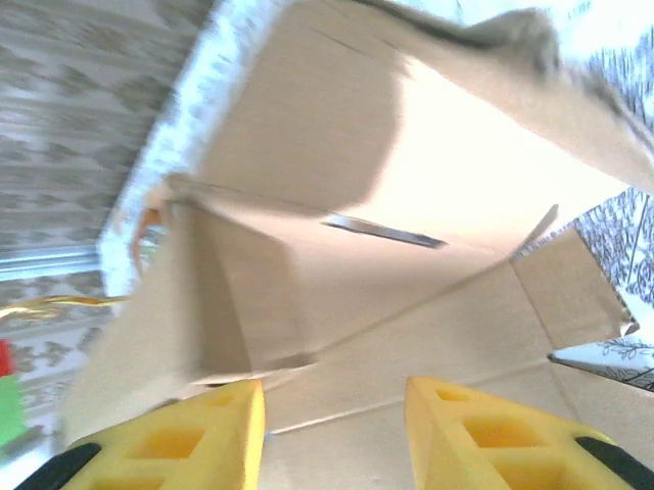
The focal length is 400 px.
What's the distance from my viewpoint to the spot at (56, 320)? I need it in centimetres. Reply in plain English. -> Measured from the camera, the spot at (56, 320) is 77.3 cm away.
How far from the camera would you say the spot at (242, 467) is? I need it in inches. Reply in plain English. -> Measured from the camera, the spot at (242, 467) is 2.9 in away.
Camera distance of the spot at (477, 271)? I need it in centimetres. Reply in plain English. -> In camera coordinates, the spot at (477, 271) has a depth of 20.8 cm.
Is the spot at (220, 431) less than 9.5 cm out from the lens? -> yep
